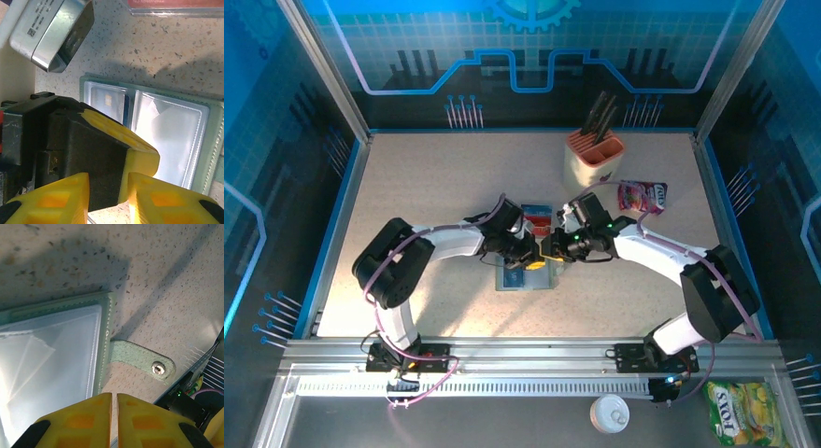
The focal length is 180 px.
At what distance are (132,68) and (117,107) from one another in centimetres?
4.1

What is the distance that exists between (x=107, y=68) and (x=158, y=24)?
6.8 cm

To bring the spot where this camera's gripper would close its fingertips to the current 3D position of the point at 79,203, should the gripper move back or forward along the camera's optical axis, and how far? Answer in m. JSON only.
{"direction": "back", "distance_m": 0.029}

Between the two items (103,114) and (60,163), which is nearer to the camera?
(60,163)

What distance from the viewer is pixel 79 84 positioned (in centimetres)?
23.5

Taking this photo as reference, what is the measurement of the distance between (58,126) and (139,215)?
0.191ft

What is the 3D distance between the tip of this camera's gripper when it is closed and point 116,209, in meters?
0.169

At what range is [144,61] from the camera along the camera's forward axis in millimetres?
166

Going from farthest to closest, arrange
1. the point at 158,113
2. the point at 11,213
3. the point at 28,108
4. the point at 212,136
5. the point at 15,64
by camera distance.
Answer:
1. the point at 158,113
2. the point at 212,136
3. the point at 15,64
4. the point at 28,108
5. the point at 11,213

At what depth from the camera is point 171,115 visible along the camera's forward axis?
151 mm

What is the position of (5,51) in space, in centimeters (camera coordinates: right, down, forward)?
(-5.8, -3.3, 9.8)

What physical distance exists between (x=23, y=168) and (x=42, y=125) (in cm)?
2.4

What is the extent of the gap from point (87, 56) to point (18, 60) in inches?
4.53

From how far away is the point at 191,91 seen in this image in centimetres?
14.4

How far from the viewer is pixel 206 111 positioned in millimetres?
132

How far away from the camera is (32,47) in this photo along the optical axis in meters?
0.092

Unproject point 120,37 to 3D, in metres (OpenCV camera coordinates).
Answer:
(0.008, -0.072, 0.178)

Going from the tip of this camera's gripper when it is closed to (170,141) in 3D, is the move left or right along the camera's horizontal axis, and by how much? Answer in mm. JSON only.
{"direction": "right", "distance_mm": 51}

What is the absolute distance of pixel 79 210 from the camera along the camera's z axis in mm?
66

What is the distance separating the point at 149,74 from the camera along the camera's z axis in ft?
0.540

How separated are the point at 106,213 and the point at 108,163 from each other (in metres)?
0.191

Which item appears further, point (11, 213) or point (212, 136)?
point (212, 136)

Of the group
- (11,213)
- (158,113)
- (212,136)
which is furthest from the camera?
(158,113)

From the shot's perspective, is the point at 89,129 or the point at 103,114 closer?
the point at 89,129

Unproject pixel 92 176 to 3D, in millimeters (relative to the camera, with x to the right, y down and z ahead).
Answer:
(-11, 36, 100)

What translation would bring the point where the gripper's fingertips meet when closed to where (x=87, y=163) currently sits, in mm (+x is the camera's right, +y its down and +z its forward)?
(-11, -8, 6)

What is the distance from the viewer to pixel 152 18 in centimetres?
15.2
